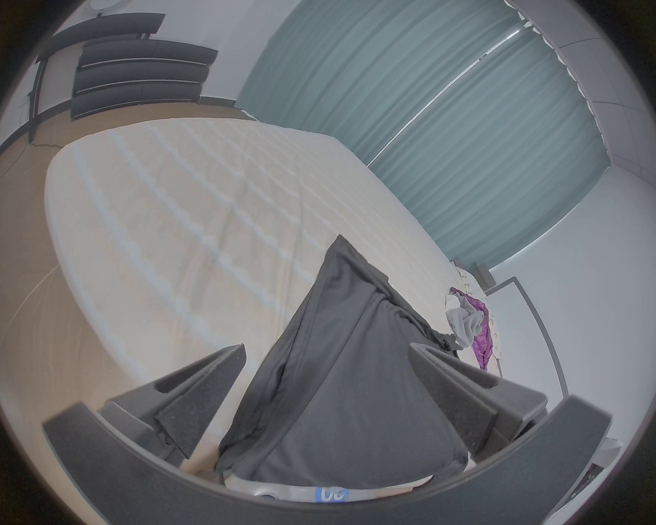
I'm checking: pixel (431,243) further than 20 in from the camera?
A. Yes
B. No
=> A.
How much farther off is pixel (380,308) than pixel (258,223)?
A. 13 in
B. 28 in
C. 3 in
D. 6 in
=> C.
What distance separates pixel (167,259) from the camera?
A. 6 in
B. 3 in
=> A.
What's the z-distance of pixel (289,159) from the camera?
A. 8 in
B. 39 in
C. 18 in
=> C.
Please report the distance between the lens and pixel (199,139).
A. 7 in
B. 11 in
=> B.
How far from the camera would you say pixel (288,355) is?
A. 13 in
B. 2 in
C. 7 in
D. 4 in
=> C.
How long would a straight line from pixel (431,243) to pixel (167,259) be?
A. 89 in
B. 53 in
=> B.
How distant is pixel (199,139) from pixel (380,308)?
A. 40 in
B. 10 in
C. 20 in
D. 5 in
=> C.
